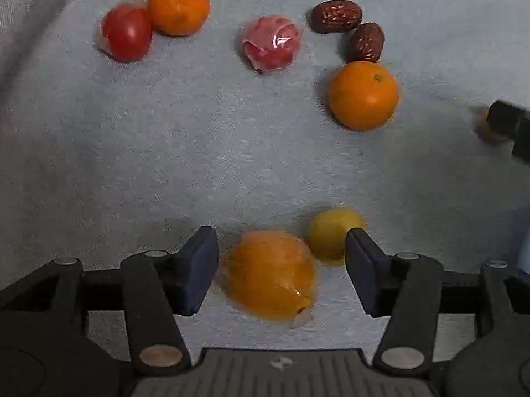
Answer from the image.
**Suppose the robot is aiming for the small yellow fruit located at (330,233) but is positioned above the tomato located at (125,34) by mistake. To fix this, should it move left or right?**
right

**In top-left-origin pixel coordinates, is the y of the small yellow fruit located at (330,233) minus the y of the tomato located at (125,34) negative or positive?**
positive

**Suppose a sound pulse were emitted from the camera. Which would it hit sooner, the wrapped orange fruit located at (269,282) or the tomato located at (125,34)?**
the wrapped orange fruit

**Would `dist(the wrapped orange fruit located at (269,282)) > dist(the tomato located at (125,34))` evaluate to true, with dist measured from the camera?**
no

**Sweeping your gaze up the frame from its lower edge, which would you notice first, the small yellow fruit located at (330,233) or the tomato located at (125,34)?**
the small yellow fruit

